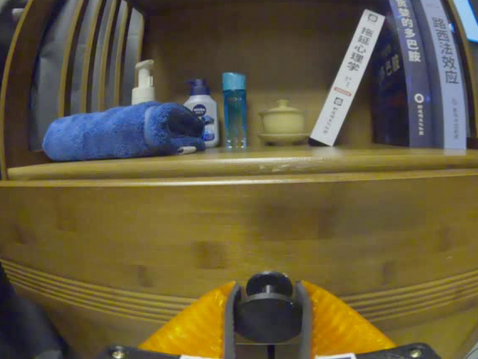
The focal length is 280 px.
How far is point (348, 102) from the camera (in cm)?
34.2
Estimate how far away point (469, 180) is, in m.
0.17
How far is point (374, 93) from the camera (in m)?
0.46
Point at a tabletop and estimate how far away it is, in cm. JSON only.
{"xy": [274, 161], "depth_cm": 17.5}
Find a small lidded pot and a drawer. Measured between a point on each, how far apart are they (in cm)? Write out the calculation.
Small lidded pot: pixel (282, 120), depth ≈ 41.3 cm
Drawer: pixel (265, 237), depth ≈ 16.6 cm
Offset in the image plane ≈ 14.8 cm
Depth offset = 41.3 − 16.6 = 24.7 cm
Straight-line distance = √(offset in the image plane² + depth offset²) = √(14.8² + 24.7²) = 28.8 cm
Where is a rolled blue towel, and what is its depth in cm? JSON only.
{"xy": [118, 131], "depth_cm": 22.9}
